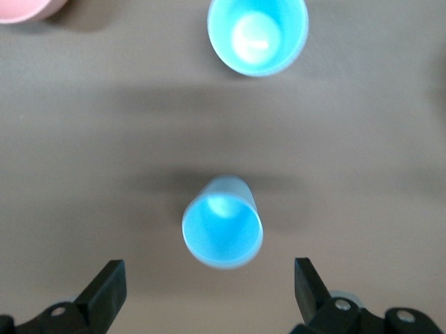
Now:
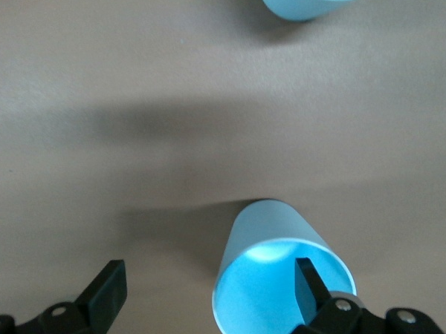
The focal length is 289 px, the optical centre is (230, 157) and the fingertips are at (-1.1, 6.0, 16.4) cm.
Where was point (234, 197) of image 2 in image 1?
[207, 169]
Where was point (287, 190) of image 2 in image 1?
[241, 170]
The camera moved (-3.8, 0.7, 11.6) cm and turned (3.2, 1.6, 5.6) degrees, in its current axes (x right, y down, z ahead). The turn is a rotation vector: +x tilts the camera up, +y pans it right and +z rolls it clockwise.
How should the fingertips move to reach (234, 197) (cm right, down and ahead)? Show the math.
In image 1: (207, 169)
Lens distortion: small
With the camera's turn undone = (207, 169) rotated by (-3.2, -1.6, -5.6) degrees = (201, 188)
Disparity in x = 201 - 234 = -33 px
Pixels from centre = 201 - 230 = -29 px
Depth = (focal length * move right - pixels from centre * move ahead) / disparity = (289 * (-3.8) - (-29) * 11.6) / (-33) = (-1098.2 - (-336.4)) / (-33) = -761.8 / (-33) = 23.1 cm
Right of the camera = (x - centre x) * depth / focal length = (234 - 230) * 23.1 / 289 = 0.3 cm
Down from the camera = (y - centre y) * depth / focal length = (197 - 157) * 23.1 / 289 = 3.2 cm
Offset = (right, down, depth) - fingertips = (0.3, 3.2, 23.1) - (-1.1, 6.0, 16.4) = (1.4, -2.8, 6.7) cm
Would closing now pinch that exact spot? no
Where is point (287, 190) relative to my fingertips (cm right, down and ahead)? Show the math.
In image 1: (241, 170)
Lens distortion: small
With the camera's turn undone = (241, 170) rotated by (-3.2, -1.6, -5.6) degrees = (235, 185)
Disparity in x = 235 - 287 = -52 px
Pixels from centre = 235 - 230 = 5 px
Depth = (focal length * move right - pixels from centre * move ahead) / disparity = (289 * (-3.8) - 5 * 11.6) / (-52) = (-1098.2 - 58) / (-52) = -1156.2 / (-52) = 22.2 cm
Right of the camera = (x - centre x) * depth / focal length = (287 - 230) * 22.2 / 289 = 4.4 cm
Down from the camera = (y - centre y) * depth / focal length = (190 - 157) * 22.2 / 289 = 2.5 cm
Offset = (right, down, depth) - fingertips = (4.4, 2.5, 22.2) - (-1.1, 6.0, 16.4) = (5.5, -3.5, 5.8) cm
Would closing now pinch that exact spot? no
